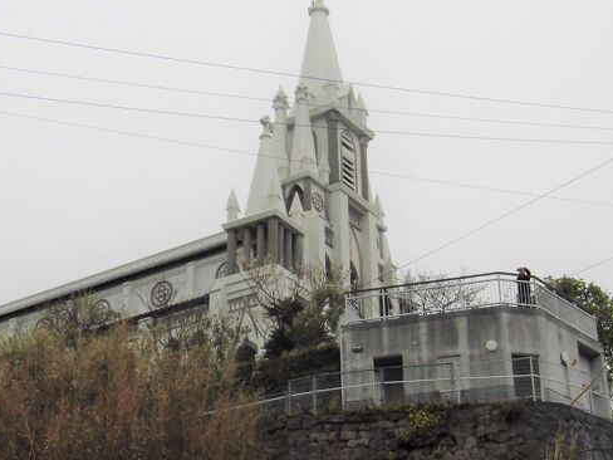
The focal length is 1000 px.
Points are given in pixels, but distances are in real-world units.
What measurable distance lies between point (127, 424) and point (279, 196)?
3538 cm

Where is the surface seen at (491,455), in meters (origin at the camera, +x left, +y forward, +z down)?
(-4.86, 26.10, 5.92)

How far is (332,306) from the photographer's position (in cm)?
4280

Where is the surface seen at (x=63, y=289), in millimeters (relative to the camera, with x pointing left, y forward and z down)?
(17451, 72348, 4286)

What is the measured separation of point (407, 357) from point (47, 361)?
33.8ft

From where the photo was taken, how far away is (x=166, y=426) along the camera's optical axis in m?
24.9

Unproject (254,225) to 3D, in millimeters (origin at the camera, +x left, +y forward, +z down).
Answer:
(3032, 58331, -256)

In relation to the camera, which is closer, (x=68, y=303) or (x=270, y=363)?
(x=270, y=363)

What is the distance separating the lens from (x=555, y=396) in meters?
28.0

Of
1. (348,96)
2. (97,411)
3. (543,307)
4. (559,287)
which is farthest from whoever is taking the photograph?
(348,96)

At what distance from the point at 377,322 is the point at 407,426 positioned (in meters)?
4.14

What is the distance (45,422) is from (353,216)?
142 feet

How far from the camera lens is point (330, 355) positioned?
34.1 meters

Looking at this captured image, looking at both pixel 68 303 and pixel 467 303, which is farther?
pixel 68 303

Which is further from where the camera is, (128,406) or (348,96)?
(348,96)

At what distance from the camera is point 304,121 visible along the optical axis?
215 ft

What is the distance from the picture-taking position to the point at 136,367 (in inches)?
1072

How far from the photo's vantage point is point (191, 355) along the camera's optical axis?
2823 cm

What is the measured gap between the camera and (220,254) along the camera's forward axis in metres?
63.9

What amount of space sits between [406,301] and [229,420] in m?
9.62

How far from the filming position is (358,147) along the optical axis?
7092 centimetres

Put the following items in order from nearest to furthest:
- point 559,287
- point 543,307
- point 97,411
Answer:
point 97,411 < point 543,307 < point 559,287

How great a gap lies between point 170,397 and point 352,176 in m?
43.7
